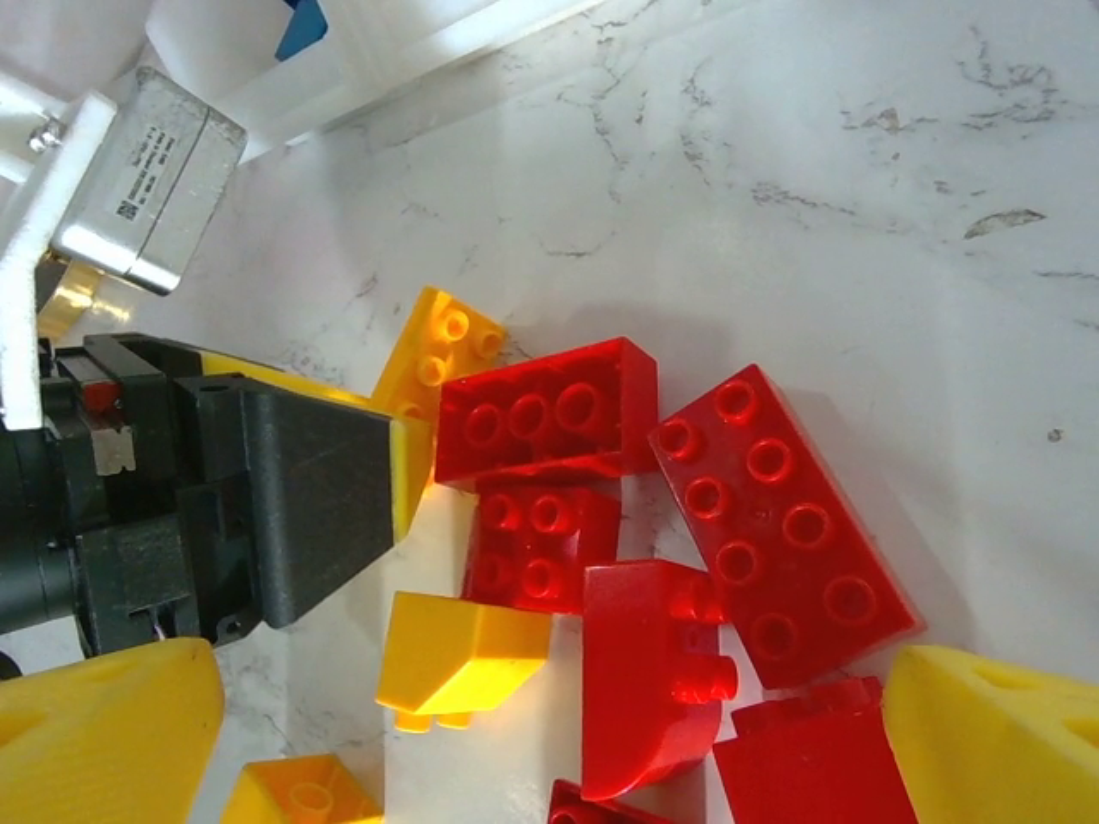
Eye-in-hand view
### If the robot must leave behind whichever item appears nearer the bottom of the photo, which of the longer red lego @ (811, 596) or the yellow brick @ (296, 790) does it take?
the longer red lego

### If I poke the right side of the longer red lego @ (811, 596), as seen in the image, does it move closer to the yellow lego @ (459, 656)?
yes

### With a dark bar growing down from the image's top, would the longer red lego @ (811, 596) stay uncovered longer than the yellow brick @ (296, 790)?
no

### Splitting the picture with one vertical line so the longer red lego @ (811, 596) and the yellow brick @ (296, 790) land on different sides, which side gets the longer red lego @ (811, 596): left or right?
right

